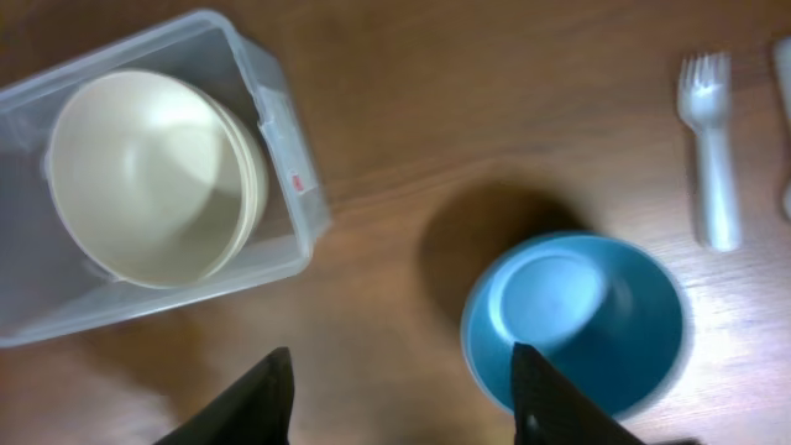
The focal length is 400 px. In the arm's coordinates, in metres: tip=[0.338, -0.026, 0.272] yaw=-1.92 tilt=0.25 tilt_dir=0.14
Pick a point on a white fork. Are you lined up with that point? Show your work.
White fork: pixel (705, 82)
Where the gripper would land: (430, 196)
Gap right in the picture: about 0.215 m
Gap up in the picture: about 0.099 m
Picture right, in the arm's axes = (cos(yaw), sin(yaw)) = (cos(-1.92), sin(-1.92)) = (-0.342, -0.940)
Picture up, in the arm's axes = (-sin(yaw), cos(yaw)) = (0.940, -0.342)
Move = gap right * picture right + gap up * picture up = 0.215 * (-0.342, -0.940) + 0.099 * (0.940, -0.342) = (0.020, -0.236) m
Goal = tip + move = (0.338, -0.026) + (0.020, -0.236) = (0.358, -0.262) m
Length of the move = sqrt(0.020^2 + (-0.236)^2) = 0.237 m
Lined up (within 0.02 m)? 0.237 >= 0.02, so no
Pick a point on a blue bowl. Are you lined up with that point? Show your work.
Blue bowl: pixel (577, 297)
Where the gripper would land: (430, 196)
Gap right in the picture: about 0.139 m
Gap up in the picture: about -0.090 m
Picture right, in the arm's axes = (cos(yaw), sin(yaw)) = (cos(-1.92), sin(-1.92)) = (-0.342, -0.940)
Picture up, in the arm's axes = (-sin(yaw), cos(yaw)) = (0.940, -0.342)
Move = gap right * picture right + gap up * picture up = 0.139 * (-0.342, -0.940) + (-0.090) * (0.940, -0.342) = (-0.132, -0.100) m
Goal = tip + move = (0.338, -0.026) + (-0.132, -0.100) = (0.206, -0.126) m
Length of the move = sqrt((-0.132)^2 + (-0.100)^2) = 0.166 m
Lined up (within 0.02 m)? 0.166 >= 0.02, so no
